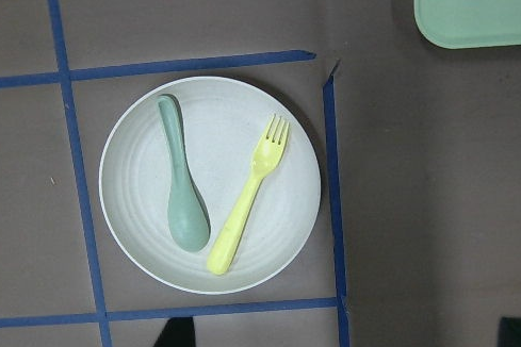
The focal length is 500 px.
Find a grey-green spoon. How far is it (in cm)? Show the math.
Position in the image: (189, 221)
Edges: (163, 94), (194, 251)
Size in the image = √((194 − 163)² + (251 − 94)²) = 160 px
True size ≈ 15.2 cm
Depth = focal length × true size / size in the image = 500 × 15.2 / 160 = 47.5 cm
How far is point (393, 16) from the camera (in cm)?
44.4
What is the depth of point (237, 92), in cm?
45.0
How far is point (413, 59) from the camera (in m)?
0.451
